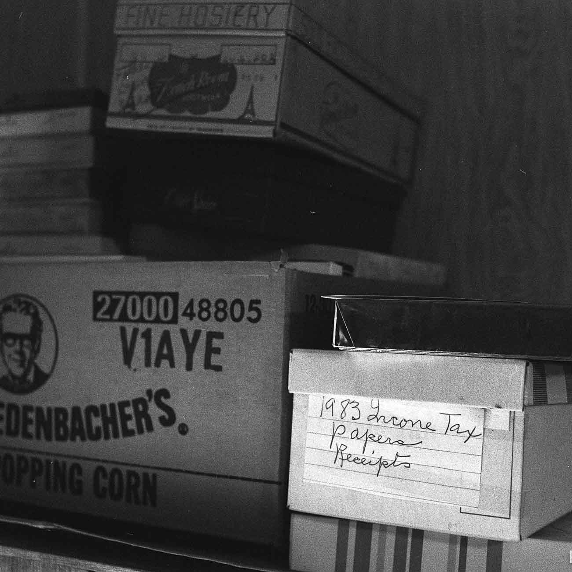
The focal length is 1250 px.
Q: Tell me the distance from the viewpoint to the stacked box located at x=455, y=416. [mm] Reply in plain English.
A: The stacked box located at x=455, y=416 is at a depth of 908 millimetres.
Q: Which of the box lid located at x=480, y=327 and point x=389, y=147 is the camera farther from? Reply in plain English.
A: For the box lid located at x=480, y=327 versus point x=389, y=147, the deeper object is point x=389, y=147.
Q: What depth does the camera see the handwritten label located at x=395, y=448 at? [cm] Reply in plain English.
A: The handwritten label located at x=395, y=448 is at a depth of 92.5 centimetres.
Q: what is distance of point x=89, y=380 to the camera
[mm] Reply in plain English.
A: Point x=89, y=380 sits 1098 millimetres from the camera.
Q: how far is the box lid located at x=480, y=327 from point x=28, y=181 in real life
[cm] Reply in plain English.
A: The distance of point x=28, y=181 from the box lid located at x=480, y=327 is about 57.2 centimetres.
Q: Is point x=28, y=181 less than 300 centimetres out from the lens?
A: Yes.
